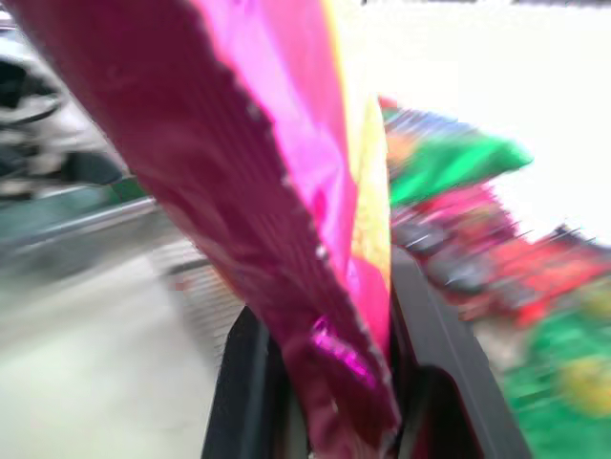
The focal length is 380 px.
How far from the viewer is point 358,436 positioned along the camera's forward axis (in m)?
0.06

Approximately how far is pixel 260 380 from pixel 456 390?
0.097 ft

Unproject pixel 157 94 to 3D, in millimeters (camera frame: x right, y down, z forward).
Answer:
(-17, -16, 45)

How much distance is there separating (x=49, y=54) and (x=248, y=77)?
2.4 centimetres

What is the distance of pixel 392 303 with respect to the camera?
0.07 metres

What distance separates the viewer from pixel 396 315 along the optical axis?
0.07 meters

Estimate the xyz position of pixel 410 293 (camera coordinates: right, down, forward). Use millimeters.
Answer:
(19, 11, 67)

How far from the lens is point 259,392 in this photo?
56 millimetres

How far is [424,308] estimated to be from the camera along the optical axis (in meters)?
0.07

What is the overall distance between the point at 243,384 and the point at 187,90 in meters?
0.04

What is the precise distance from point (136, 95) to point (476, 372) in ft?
0.20

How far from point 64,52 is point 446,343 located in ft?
0.21

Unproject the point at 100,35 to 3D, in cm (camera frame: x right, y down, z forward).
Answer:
(-2.2, -2.1, 4.1)

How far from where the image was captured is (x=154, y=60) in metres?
0.04

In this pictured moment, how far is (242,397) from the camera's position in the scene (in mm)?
56

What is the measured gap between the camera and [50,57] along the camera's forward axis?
0.145ft

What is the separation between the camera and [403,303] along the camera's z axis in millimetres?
65
